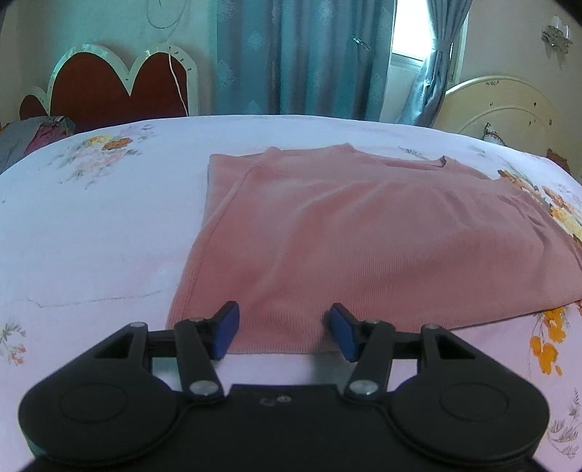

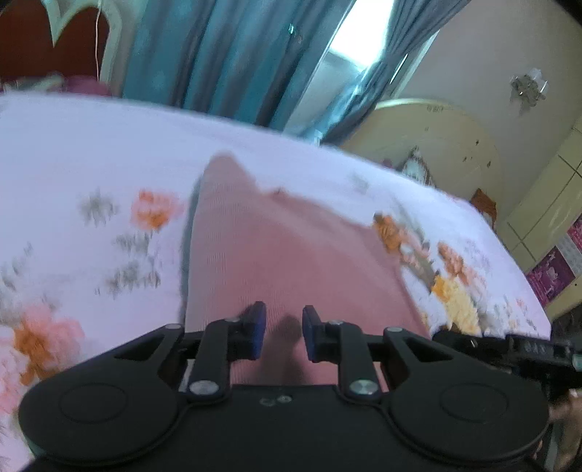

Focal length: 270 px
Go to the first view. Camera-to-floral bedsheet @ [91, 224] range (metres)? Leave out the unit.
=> 0.209
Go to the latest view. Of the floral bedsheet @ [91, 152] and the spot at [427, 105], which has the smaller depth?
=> floral bedsheet @ [91, 152]
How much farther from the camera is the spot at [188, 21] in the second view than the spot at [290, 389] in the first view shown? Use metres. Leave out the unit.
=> 0.722
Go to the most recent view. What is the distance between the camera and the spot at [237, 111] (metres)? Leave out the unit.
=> 1.155
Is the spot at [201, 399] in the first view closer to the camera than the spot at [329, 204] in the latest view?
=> Yes.
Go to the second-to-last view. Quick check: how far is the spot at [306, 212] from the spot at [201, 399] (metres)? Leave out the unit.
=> 0.180
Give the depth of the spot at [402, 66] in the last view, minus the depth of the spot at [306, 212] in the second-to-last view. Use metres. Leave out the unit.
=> 0.897
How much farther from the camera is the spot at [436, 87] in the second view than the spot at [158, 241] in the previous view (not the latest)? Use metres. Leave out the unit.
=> 0.987
